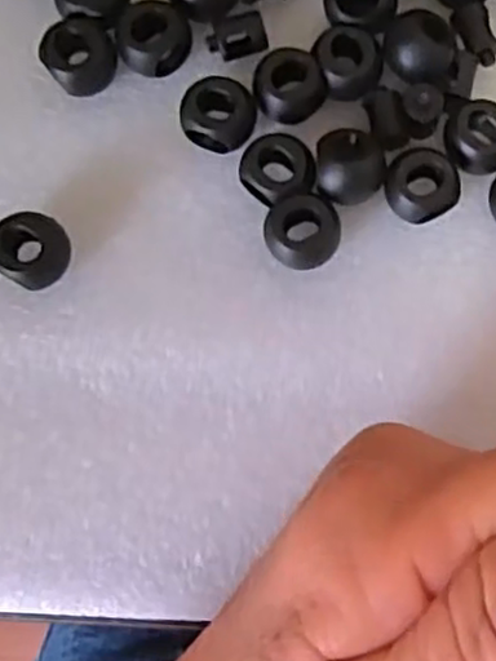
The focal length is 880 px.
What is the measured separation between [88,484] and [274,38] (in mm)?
117

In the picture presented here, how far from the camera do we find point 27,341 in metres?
0.21

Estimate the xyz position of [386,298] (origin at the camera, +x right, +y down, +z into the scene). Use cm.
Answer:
(3.4, -0.8, 20.9)

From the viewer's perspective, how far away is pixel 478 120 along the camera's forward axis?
203 millimetres

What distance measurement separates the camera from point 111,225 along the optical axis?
219 millimetres

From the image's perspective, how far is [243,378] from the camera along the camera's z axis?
210mm

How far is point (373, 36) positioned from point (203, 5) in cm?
4.3

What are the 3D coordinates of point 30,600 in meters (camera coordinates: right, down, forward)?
(-0.047, 0.060, 0.204)

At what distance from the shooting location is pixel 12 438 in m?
0.21

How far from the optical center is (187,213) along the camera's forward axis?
0.22 meters

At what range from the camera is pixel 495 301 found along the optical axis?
8.14 inches

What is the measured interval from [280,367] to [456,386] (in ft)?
0.14

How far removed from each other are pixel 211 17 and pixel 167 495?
0.377ft

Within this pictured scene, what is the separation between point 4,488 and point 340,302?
0.09 meters

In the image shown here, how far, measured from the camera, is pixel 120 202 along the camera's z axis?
0.22 m

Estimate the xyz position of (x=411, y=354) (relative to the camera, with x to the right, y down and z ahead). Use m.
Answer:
(0.039, 0.006, 0.207)

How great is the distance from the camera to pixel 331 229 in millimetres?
205

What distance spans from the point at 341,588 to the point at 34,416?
0.11m
